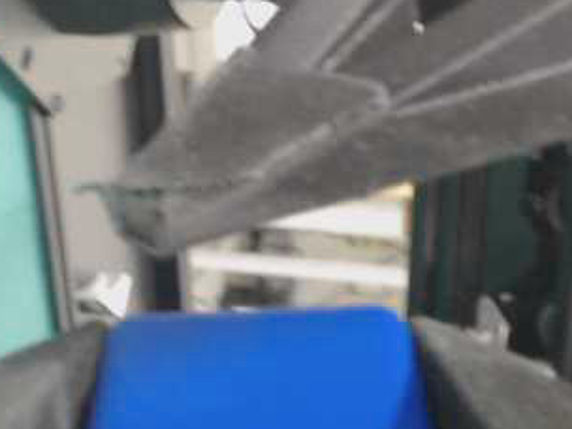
Prompt: Need to know the nearer one: the point at <147, 46> or the point at <495, 279>.
Response: the point at <495, 279>

Prompt: closer one? the point at <106, 108> / the point at <388, 324>
Response: the point at <388, 324>

Prompt: In this picture, how far from the camera is the point at <81, 70>, in centimetres?
Response: around 61.7cm

Prompt: How far into the scene is the point at <14, 72>, counting from the camera, in centimetres?
Response: around 56.8cm

Prompt: Tell me the distance between the camera and the point at <63, 200>. [centimetres]
Response: around 63.7cm

Prompt: What distance is there between the point at <14, 72> and the point at <388, 324>, in centimetres?
Response: around 44.7cm

